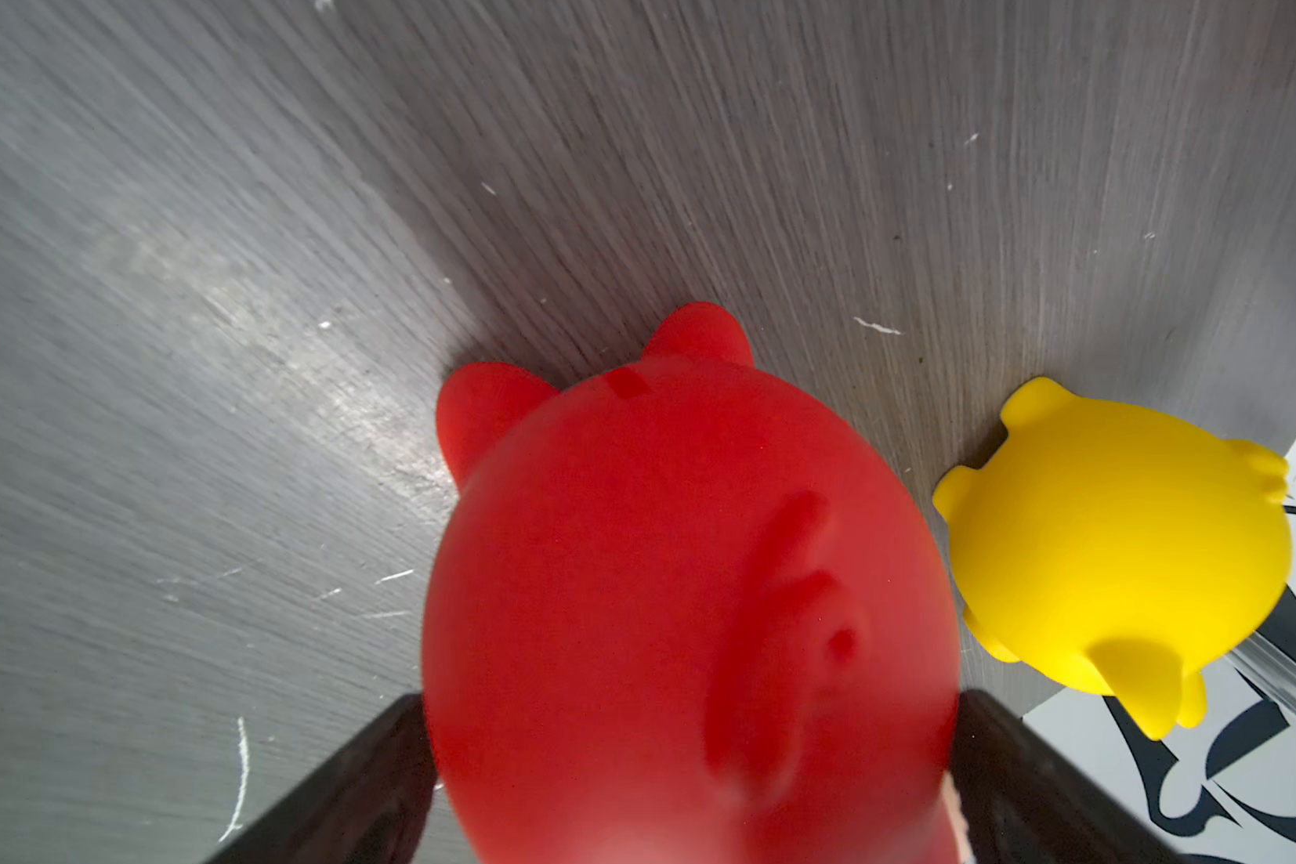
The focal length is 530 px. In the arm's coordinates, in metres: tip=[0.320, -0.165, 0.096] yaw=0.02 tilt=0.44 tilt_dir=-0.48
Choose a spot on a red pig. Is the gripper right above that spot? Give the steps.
Red pig: pixel (692, 653)
Where the gripper would land: (575, 436)
Gap right in the picture ~ -0.001 m
Gap up in the picture ~ 0.034 m (as if seen from straight overhead; perspective puts the point's pixel below the landing spot)
Picture right, in the arm's axes = (cos(yaw), sin(yaw)) = (cos(0.02), sin(0.02)) = (1.000, 0.020)
Picture up, in the arm's axes = (-sin(yaw), cos(yaw)) = (-0.020, 1.000)
Move = gap right * picture right + gap up * picture up = -0.001 * (1.000, 0.020) + 0.034 * (-0.020, 1.000) = (-0.002, 0.034) m
Goal = tip + move = (0.320, -0.165) + (-0.002, 0.034) = (0.318, -0.131) m
Distance to move = sqrt((-0.002)**2 + 0.034**2) = 0.034 m
Lined up (within 0.02 m)? 0.034 >= 0.02, so no
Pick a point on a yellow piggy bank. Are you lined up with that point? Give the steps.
Yellow piggy bank: pixel (1120, 529)
Where the gripper would land: (575, 436)
Gap right in the picture ~ 0.171 m
Gap up in the picture ~ -0.043 m
Picture right, in the arm's axes = (cos(yaw), sin(yaw)) = (cos(0.02), sin(0.02)) = (1.000, 0.020)
Picture up, in the arm's axes = (-sin(yaw), cos(yaw)) = (-0.020, 1.000)
Move = gap right * picture right + gap up * picture up = 0.171 * (1.000, 0.020) + (-0.043) * (-0.020, 1.000) = (0.172, -0.040) m
Goal = tip + move = (0.320, -0.165) + (0.172, -0.040) = (0.492, -0.205) m
Distance to move = sqrt(0.172**2 + (-0.040)**2) = 0.177 m
Lined up (within 0.02 m)? 0.177 >= 0.02, so no
